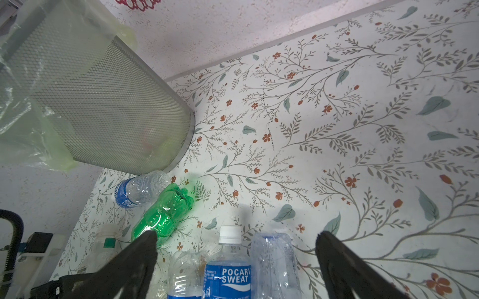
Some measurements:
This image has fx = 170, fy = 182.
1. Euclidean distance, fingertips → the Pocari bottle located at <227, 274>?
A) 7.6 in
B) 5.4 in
B)
